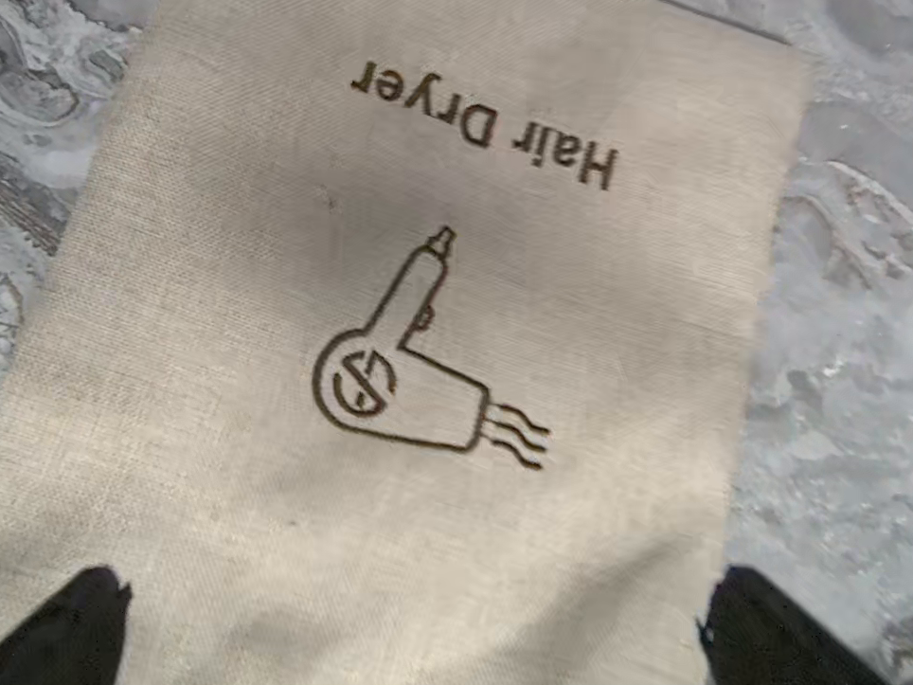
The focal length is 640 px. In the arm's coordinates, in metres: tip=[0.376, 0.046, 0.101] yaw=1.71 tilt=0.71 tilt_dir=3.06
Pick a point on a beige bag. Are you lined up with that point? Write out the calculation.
Beige bag: pixel (368, 403)
Going straight down, the gripper lands at: (362, 513)
Gap right in the image ≈ 0.001 m
Gap up in the image ≈ 0.029 m
Image right, in the arm's axes = (cos(yaw), sin(yaw)) = (cos(1.71), sin(1.71)) = (-0.139, 0.990)
Image up, in the arm's axes = (-sin(yaw), cos(yaw)) = (-0.990, -0.139)
Move = gap right × image right + gap up × image up = 0.001 × (-0.139, 0.990) + 0.029 × (-0.990, -0.139) = (-0.029, -0.003) m
Goal = tip + move = (0.376, 0.046) + (-0.029, -0.003) = (0.347, 0.043) m
Length of the move = √((-0.029)² + (-0.003)²) = 0.029 m
Lined up (within 0.02 m)? 0.029 ≥ 0.02, so no
